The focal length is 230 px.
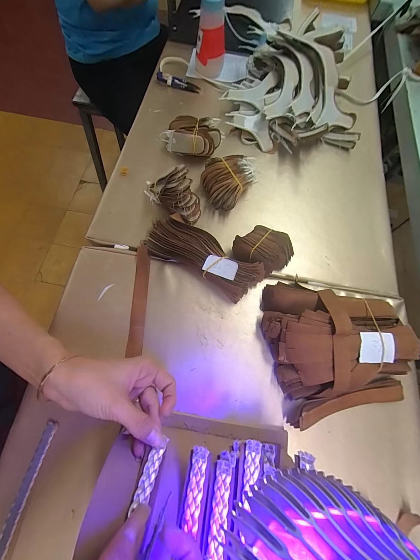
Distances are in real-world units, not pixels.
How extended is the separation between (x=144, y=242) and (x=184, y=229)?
0.222 feet

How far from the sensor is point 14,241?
107.2 cm

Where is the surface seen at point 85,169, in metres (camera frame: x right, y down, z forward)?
(-0.628, -0.560, 1.141)

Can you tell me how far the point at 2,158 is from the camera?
1170 mm

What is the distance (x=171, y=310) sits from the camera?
350 mm

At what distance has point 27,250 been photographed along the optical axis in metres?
1.059

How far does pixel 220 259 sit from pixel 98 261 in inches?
7.65

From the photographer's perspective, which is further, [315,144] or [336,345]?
[315,144]

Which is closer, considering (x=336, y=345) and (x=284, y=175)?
(x=336, y=345)

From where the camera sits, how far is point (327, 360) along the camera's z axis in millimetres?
293

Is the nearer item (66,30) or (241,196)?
(241,196)

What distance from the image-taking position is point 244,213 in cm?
42.0

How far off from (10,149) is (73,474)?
1.549 m

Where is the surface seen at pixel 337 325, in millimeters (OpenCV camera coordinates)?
(152, 53, 286)

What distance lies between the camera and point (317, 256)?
0.404 m

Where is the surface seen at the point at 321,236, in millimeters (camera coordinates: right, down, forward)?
(197, -78, 419)

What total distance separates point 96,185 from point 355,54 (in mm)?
1112

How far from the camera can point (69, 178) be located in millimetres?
1172

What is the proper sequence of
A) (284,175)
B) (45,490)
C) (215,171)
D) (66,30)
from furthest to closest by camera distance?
(66,30) → (284,175) → (215,171) → (45,490)

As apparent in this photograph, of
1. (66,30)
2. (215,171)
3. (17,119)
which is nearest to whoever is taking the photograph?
(215,171)

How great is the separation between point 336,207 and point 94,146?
1146mm

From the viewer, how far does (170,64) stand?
19.74 inches

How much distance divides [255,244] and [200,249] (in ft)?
0.270
